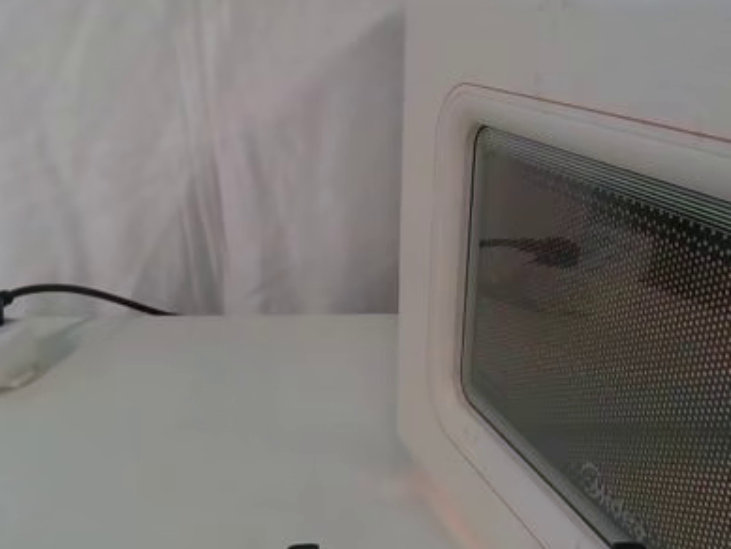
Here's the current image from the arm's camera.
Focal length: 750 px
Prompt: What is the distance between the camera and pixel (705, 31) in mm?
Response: 186 mm

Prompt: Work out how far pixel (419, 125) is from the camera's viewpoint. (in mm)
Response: 351 mm

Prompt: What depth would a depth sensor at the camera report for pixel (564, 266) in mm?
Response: 268 mm

